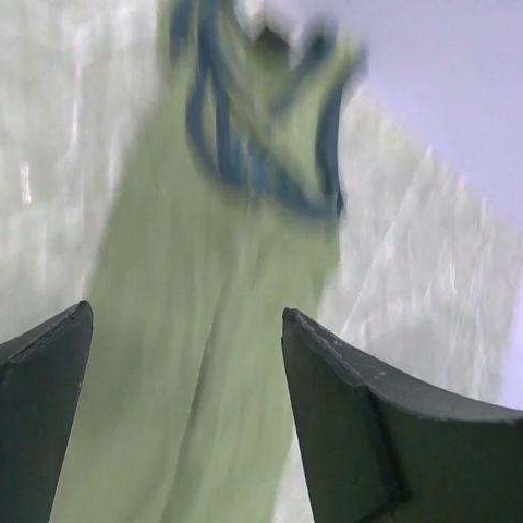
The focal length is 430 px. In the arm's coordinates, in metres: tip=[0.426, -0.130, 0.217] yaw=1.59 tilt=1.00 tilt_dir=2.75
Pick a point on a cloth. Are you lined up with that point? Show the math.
Cloth: at (219, 240)
Where the gripper would land if lowered vertically: (50, 285)
Gap right in the image ≈ 0.151 m
Gap up in the image ≈ 0.040 m
Image right, in the arm's axes = (cos(yaw), sin(yaw)) = (cos(1.59), sin(1.59)) = (-0.019, 1.000)
Image up, in the arm's axes = (-sin(yaw), cos(yaw)) = (-1.000, -0.019)
Move = gap right × image right + gap up × image up = 0.151 × (-0.019, 1.000) + 0.040 × (-1.000, -0.019) = (-0.043, 0.150) m
New position = tip + move = (0.426, -0.130) + (-0.043, 0.150) = (0.383, 0.020) m
Distance to move = √((-0.043)² + 0.150²) = 0.156 m
Lined up (within 0.02 m)? 0.156 ≥ 0.02, so no
